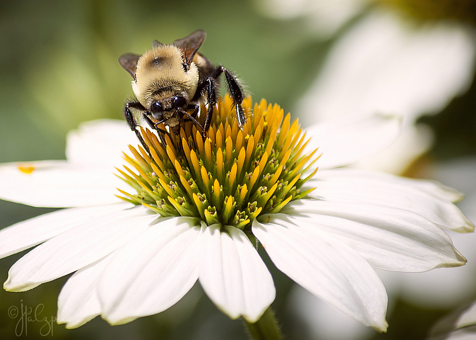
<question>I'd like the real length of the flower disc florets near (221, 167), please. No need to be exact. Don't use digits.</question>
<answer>Thirty millimetres.</answer>
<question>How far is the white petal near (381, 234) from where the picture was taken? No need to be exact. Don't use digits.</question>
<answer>Eighty-six millimetres.</answer>
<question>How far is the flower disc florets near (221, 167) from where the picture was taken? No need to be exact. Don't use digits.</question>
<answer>Ninety-four millimetres.</answer>
